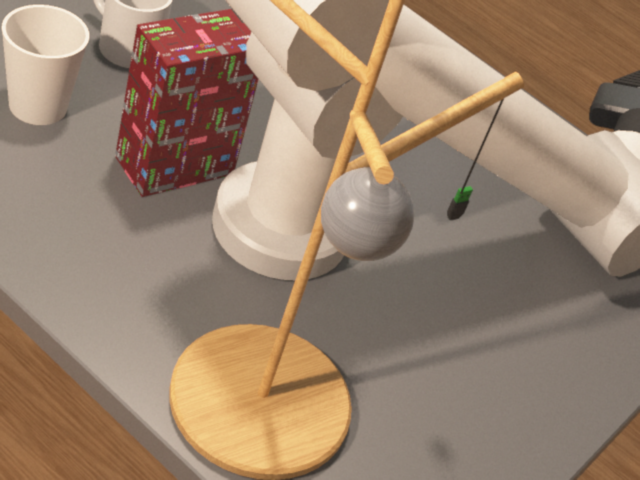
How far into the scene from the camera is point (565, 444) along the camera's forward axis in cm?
110.4

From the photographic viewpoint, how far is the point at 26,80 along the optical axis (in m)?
1.179

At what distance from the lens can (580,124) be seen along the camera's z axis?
2.682 meters

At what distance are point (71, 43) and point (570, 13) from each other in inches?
78.35

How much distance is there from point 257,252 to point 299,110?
0.167 meters

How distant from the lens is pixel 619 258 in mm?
1236

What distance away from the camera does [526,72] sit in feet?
9.085

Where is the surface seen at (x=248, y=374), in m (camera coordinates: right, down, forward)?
(-0.061, 0.114, 1.055)

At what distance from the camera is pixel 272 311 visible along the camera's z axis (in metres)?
1.130

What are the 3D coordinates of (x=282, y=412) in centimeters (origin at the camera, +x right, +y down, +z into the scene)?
(-3.1, 14.4, 103.6)

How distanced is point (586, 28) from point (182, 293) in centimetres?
206.3

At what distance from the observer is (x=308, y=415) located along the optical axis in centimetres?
104.1

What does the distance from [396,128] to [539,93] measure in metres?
1.438

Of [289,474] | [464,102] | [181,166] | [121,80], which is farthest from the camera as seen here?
[121,80]

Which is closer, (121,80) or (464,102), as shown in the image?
(464,102)

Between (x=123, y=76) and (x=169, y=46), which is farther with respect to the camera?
(x=123, y=76)

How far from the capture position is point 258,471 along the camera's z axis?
993mm

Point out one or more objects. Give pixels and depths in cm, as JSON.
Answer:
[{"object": "plug", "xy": [459, 204], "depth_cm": 97.9}, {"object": "ball", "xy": [367, 215], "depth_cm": 72.5}]
